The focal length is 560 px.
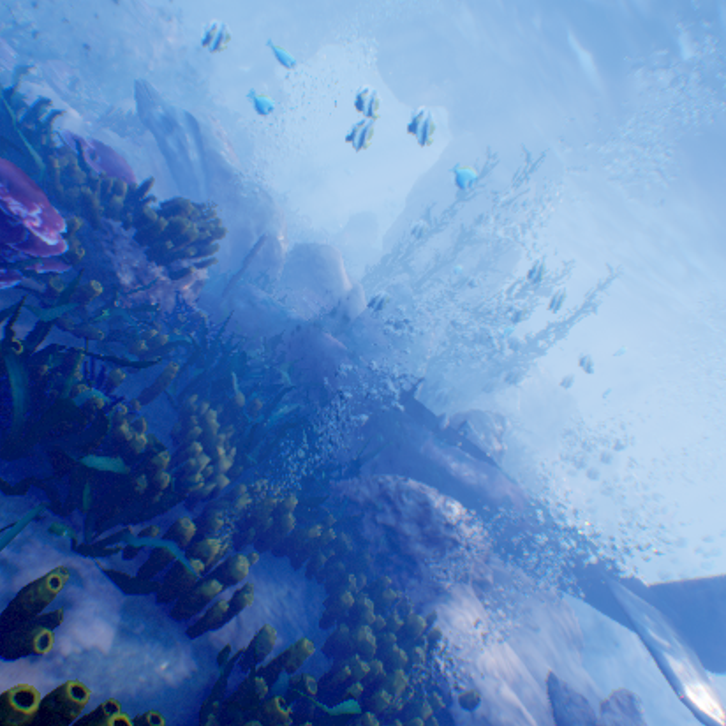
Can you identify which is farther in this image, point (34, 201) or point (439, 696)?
point (439, 696)

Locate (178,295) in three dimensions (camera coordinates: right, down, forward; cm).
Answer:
(-263, -98, 783)

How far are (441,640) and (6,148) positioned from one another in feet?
23.7

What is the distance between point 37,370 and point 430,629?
15.8ft

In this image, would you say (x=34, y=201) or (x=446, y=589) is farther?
(x=446, y=589)

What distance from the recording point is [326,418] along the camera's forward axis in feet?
28.9

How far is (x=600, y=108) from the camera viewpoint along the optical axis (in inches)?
887

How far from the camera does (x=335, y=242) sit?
34.0m

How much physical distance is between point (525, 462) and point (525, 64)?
17.2 m

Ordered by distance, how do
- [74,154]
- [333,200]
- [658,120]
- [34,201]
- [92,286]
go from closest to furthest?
[34,201]
[92,286]
[74,154]
[658,120]
[333,200]

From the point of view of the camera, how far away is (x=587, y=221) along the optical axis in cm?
3620

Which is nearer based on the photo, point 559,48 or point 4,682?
point 4,682

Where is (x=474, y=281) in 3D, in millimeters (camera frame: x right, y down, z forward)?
(2428, -1841, 12439)

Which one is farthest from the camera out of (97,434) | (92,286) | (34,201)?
(92,286)

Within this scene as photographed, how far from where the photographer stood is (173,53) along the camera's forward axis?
18.5 m

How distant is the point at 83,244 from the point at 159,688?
4.82m

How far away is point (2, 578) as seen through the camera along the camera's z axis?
369 centimetres

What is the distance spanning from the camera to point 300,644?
14.8ft

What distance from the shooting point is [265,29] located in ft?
95.0

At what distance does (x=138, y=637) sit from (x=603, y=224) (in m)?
35.6

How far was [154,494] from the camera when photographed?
476cm

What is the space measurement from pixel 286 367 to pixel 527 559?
5509 mm

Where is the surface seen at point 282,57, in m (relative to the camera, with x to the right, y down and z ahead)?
(-1.58, -5.98, 10.54)
